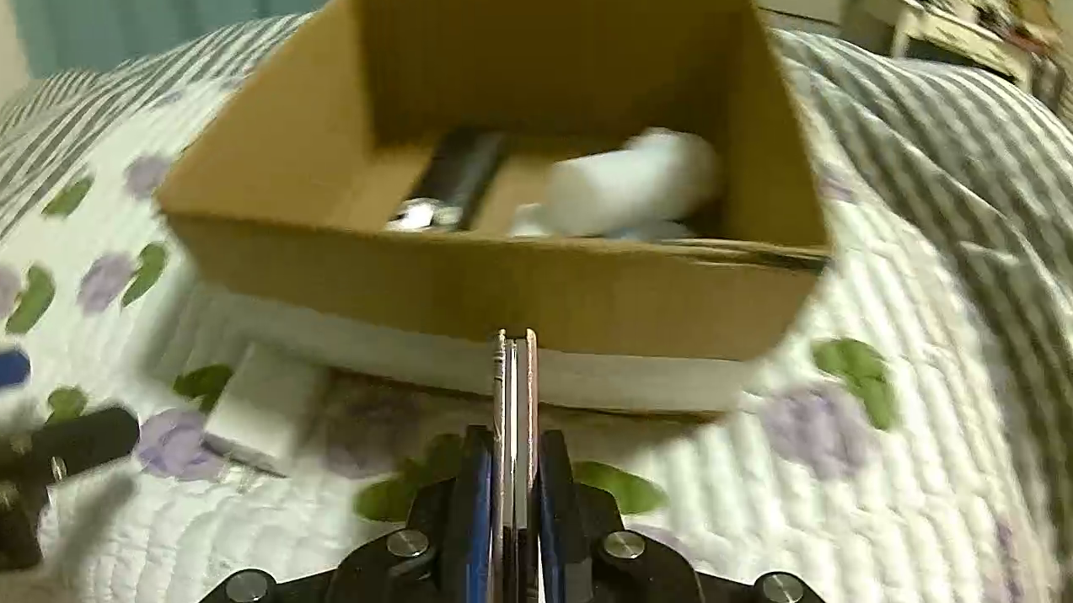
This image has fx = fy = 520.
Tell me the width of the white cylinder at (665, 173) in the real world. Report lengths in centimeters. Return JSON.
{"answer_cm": 3.4}
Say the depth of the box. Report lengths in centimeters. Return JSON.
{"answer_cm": 22.4}
